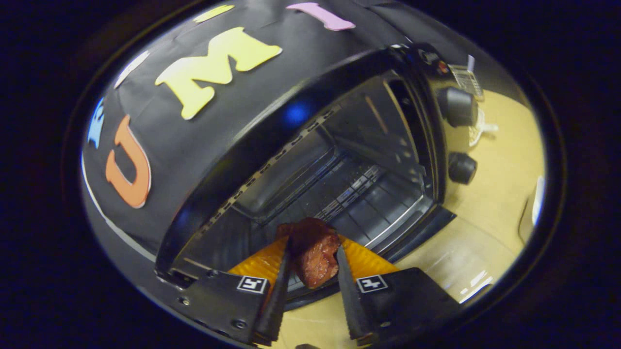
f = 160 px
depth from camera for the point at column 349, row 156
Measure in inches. 10.6 in
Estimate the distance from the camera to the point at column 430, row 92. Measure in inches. 2.4 in
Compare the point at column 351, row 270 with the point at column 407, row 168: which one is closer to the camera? the point at column 351, row 270
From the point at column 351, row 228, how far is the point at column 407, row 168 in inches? 3.9 in
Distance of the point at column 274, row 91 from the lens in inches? 13.8 in
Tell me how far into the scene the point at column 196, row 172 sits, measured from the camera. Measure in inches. 13.2 in
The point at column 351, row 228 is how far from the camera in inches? 6.5 in
